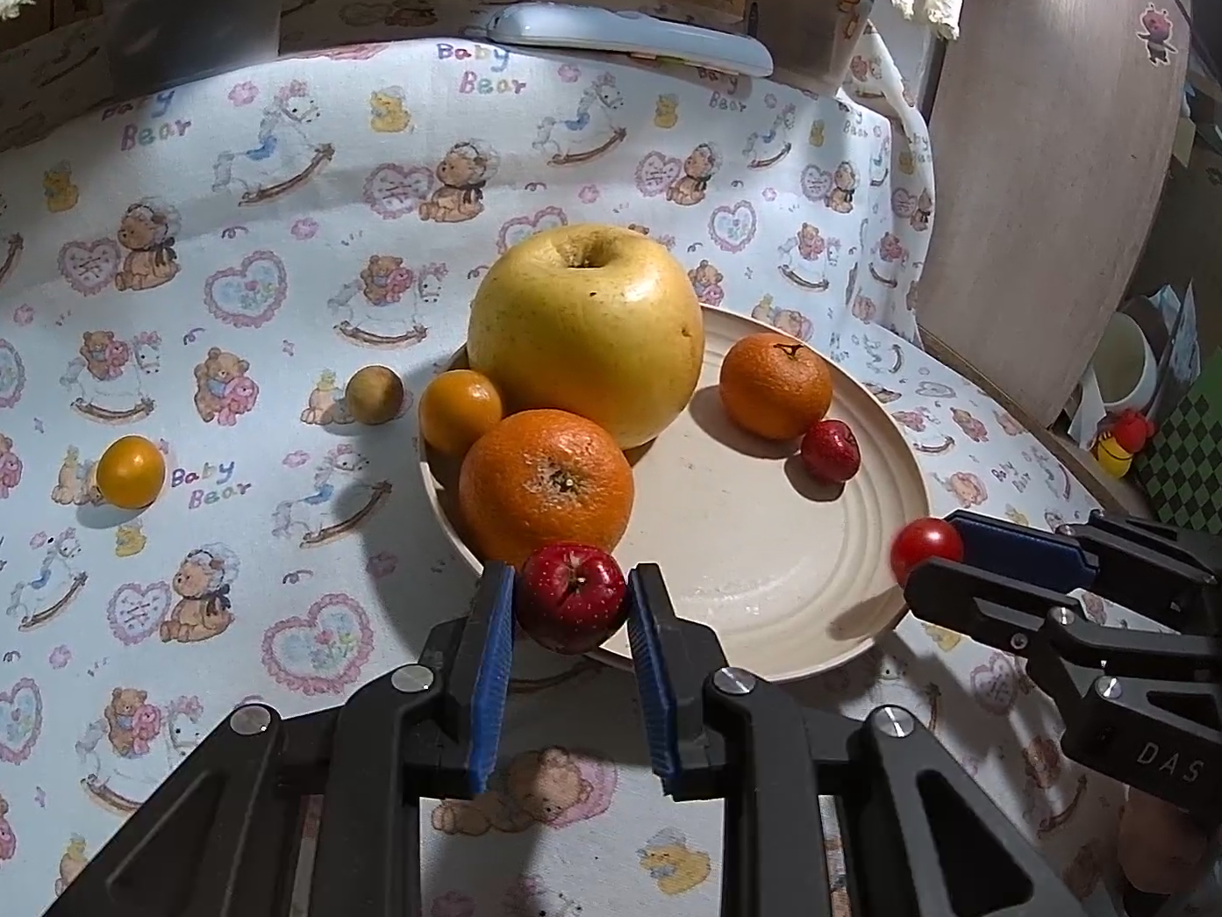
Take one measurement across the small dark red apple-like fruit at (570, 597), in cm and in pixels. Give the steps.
Actual size ≈ 2.5 cm
Opposite edges: (570, 543), (570, 654)
Apparent size = 654 - 543 = 111 px
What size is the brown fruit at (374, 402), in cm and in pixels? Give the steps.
Actual size ≈ 2.4 cm
Opposite edges: (374, 365), (374, 425)
Apparent size = 425 - 365 = 60 px
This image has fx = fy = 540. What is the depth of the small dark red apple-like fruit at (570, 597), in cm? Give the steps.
Depth = focal length · actual size / apparent size = 540 · 2.5 / 111 = 12.2 cm
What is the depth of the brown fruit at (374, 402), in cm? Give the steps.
Depth = focal length · actual size / apparent size = 540 · 2.4 / 60 = 21.6 cm
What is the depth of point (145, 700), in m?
0.114
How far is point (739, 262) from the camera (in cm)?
30.8
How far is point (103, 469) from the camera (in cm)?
14.8
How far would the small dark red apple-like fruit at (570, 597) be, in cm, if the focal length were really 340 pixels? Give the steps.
Depth = focal length · actual size / apparent size = 340 · 2.5 / 111 = 7.7 cm
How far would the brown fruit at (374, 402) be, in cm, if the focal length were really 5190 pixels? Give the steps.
Depth = focal length · actual size / apparent size = 5190 · 2.4 / 60 = 207.6 cm
